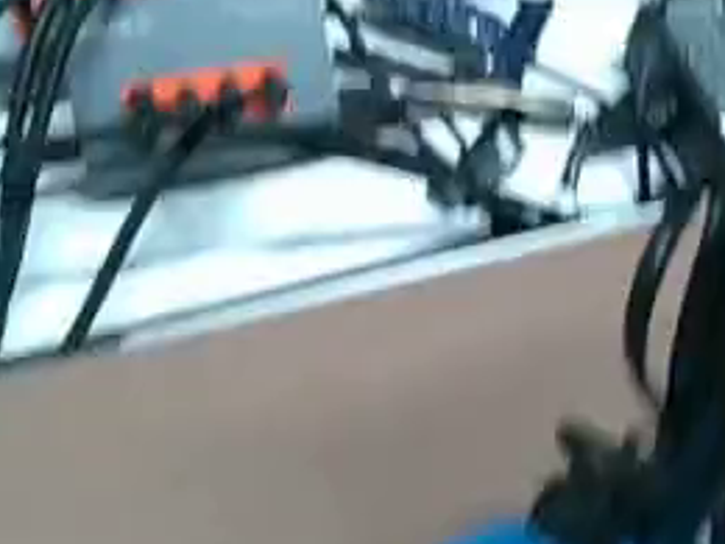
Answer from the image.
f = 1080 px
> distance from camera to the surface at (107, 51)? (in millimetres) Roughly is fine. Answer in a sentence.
The surface at (107, 51) lies at roughly 391 mm from the camera.
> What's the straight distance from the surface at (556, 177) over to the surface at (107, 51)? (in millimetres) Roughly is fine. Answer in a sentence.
The vector from the surface at (556, 177) to the surface at (107, 51) has a length of 171 mm.
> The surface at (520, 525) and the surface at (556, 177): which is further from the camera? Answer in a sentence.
Of the pair the surface at (520, 525) and the surface at (556, 177), the one farther out is the surface at (556, 177).
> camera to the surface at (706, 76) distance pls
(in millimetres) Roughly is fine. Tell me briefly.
The surface at (706, 76) is at a depth of 415 mm.
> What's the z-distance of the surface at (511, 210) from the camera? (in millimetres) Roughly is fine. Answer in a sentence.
The photo places the surface at (511, 210) at a depth of 412 mm.
